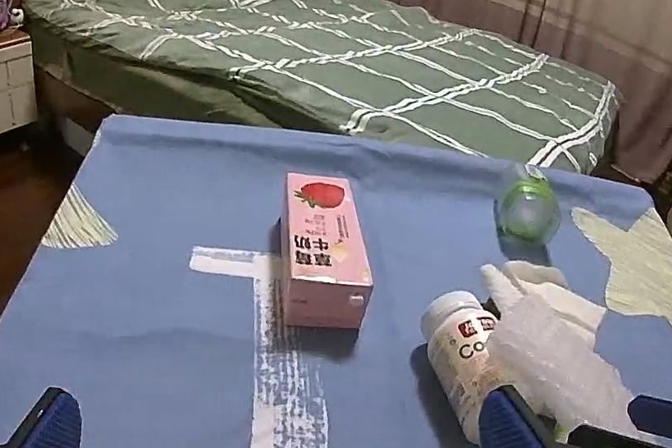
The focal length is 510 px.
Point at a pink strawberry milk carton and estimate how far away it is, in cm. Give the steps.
Pixel: (326, 252)
Edges: (282, 250), (367, 254)
Apparent size = sqrt((367 - 282)^2 + (254 - 250)^2) = 85 px
True size ≈ 5.3 cm
Distance = focal length * true size / apparent size = 510 * 5.3 / 85 = 31.8 cm
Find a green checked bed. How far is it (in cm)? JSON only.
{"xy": [320, 55], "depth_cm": 138.4}
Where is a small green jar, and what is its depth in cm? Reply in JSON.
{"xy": [527, 204], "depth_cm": 39.8}
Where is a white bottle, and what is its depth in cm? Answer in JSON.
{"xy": [464, 354], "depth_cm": 25.2}
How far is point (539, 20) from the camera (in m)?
2.537
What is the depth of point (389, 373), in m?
0.288
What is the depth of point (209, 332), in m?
0.299
